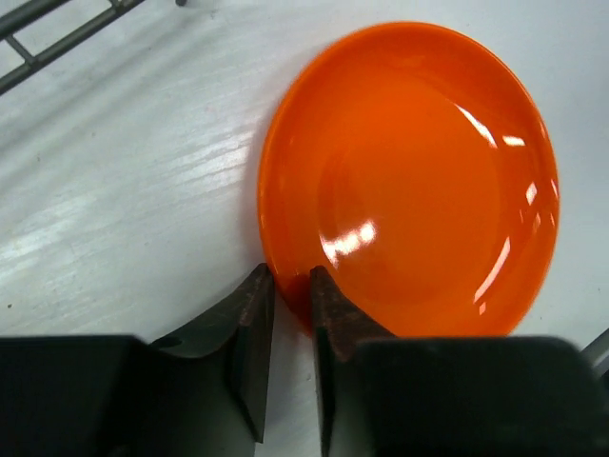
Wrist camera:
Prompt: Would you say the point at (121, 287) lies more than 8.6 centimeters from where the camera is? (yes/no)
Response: Yes

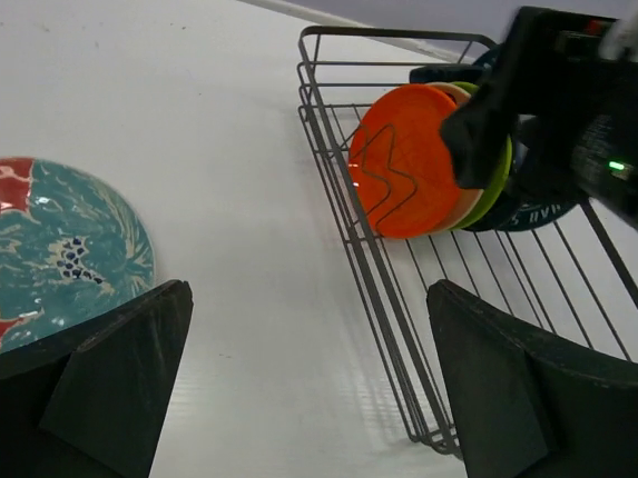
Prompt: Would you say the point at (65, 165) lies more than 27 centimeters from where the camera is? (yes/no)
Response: Yes

